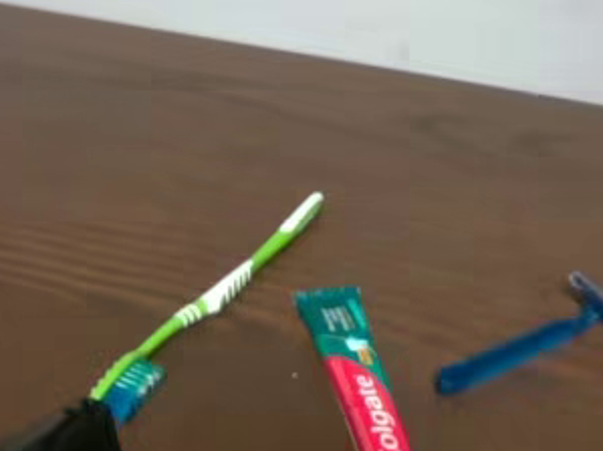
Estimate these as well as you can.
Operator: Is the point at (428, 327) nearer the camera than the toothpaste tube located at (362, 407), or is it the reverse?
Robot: toothpaste tube located at (362, 407)
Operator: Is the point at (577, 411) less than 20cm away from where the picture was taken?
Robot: No
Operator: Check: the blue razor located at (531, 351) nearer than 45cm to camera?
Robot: Yes
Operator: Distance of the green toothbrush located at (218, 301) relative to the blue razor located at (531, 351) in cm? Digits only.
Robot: 15.8
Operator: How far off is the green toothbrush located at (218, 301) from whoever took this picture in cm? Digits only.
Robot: 33.7
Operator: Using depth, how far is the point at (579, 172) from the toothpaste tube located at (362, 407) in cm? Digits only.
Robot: 29.3
